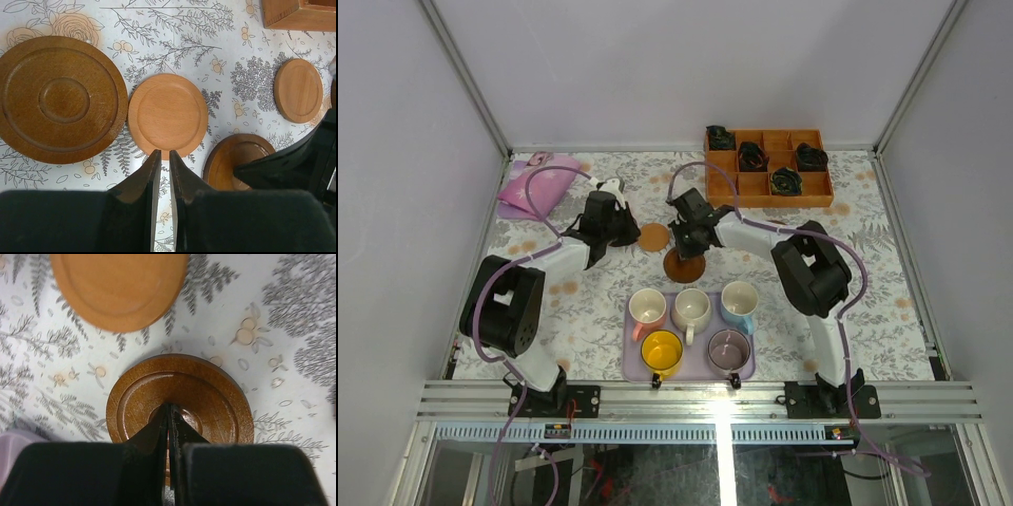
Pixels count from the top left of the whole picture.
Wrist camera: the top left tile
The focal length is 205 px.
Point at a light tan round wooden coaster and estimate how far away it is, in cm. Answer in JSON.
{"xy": [167, 114], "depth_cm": 21.1}
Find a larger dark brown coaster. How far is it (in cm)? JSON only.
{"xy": [58, 98], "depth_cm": 17.5}
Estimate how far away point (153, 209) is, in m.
0.087
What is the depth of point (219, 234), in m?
0.030
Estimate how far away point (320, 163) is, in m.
0.136
